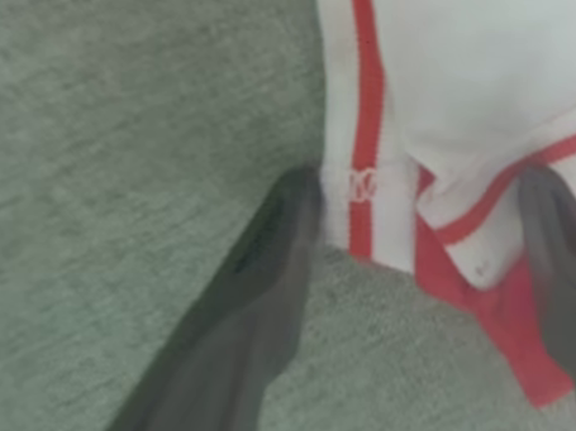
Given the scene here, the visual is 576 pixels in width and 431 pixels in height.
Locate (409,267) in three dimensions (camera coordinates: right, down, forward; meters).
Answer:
(0.020, 0.009, 0.105)

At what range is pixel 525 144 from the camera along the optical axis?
98 millimetres

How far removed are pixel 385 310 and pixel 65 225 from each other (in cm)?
5.1

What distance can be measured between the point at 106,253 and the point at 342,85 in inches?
1.70

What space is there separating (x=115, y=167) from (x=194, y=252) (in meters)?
0.017

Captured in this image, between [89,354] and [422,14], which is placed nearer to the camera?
[422,14]

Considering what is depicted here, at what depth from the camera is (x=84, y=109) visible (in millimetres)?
93

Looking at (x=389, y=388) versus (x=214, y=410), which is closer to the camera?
(x=214, y=410)

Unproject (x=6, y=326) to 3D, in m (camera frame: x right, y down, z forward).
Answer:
(-0.041, 0.016, 0.108)

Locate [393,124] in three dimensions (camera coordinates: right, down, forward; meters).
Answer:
(0.016, -0.014, 0.095)

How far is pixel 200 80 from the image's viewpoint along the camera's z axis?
90 millimetres

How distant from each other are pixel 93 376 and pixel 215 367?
43mm

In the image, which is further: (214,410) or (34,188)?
(34,188)

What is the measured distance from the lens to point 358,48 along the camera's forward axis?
0.292 ft

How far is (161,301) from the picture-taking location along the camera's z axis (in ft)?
0.349

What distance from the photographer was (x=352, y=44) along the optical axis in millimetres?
89

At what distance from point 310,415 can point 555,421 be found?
0.165 feet

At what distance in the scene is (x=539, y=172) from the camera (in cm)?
9.5

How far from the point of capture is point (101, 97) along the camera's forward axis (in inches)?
3.62

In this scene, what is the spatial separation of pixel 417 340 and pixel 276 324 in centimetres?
3.7

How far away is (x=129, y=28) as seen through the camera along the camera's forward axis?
8.8 centimetres
